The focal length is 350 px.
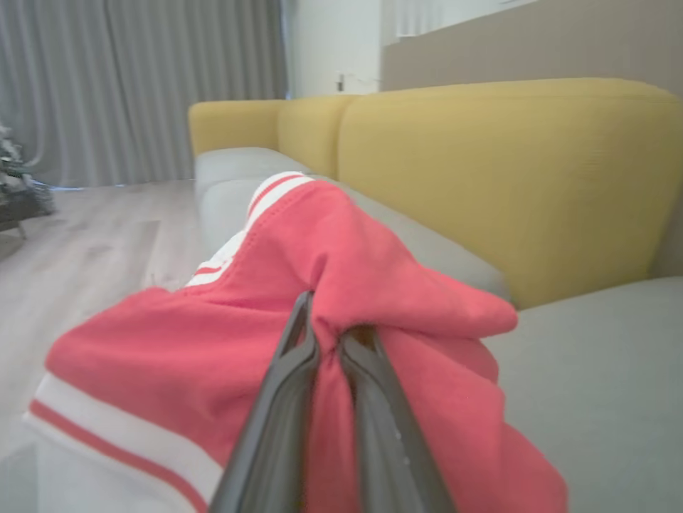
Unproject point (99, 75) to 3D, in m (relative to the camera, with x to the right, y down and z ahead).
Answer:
(-2.065, -1.550, 2.891)

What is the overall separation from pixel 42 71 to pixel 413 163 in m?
3.42

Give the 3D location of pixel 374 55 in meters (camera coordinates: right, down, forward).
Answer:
(0.168, -1.020, 1.802)

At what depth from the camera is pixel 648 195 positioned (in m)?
0.65

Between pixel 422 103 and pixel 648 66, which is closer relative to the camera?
pixel 648 66

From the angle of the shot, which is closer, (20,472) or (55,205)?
(20,472)

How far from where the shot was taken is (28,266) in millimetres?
1520

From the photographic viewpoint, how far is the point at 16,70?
2.67 m

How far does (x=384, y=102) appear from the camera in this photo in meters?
1.22

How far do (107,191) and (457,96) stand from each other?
313.5 centimetres

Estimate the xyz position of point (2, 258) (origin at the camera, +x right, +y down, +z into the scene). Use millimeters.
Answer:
(-1684, 5, 1608)

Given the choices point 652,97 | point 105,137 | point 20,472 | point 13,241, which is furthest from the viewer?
point 105,137

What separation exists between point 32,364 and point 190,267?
675mm

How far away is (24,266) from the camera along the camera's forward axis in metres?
1.52

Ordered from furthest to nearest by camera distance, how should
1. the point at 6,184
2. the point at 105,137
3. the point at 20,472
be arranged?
1. the point at 105,137
2. the point at 6,184
3. the point at 20,472

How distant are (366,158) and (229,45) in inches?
105.03

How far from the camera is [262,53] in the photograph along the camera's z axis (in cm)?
329.4

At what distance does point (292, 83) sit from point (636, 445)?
3.48 m

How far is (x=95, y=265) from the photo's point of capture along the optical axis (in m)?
1.54

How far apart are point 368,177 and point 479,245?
616 millimetres

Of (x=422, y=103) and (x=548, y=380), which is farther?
(x=422, y=103)

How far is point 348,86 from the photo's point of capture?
7.050 feet

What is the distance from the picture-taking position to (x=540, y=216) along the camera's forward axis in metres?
0.66
